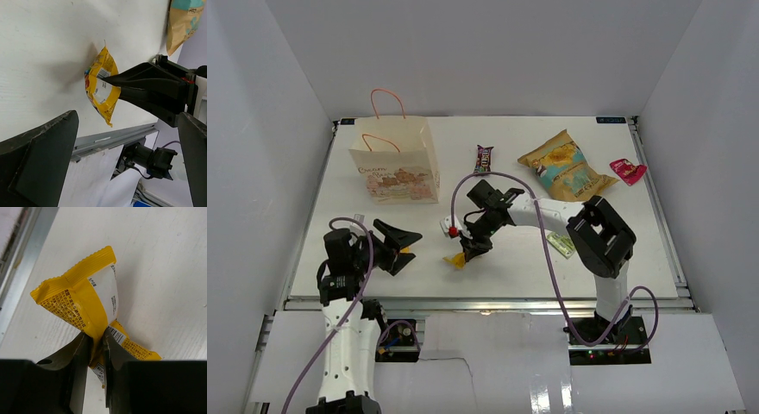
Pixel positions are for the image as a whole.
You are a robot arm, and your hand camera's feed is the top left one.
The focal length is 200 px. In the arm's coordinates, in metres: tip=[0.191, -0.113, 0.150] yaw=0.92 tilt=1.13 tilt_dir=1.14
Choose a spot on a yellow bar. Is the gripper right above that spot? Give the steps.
Yellow bar: at (101, 88)
Spot straight below the gripper: (5, 72)
Error right in the image ≈ 0.071 m
Error up in the image ≈ -0.050 m
Image right, in the arm's axes = (cos(yaw), sin(yaw)) = (cos(0.92), sin(0.92)) = (0.606, 0.796)
Image up, in the arm's axes = (-sin(yaw), cos(yaw)) = (-0.796, 0.606)
Move = error right × image right + error up × image up = 0.071 × (0.606, 0.796) + (-0.050) × (-0.796, 0.606) = (0.083, 0.026) m
Target = tip + move = (0.191, -0.113) + (0.083, 0.026) = (0.274, -0.087) m
Length of the move = √(0.083² + 0.026²) = 0.087 m
Lined up (within 0.02 m)? 0.087 ≥ 0.02, so no
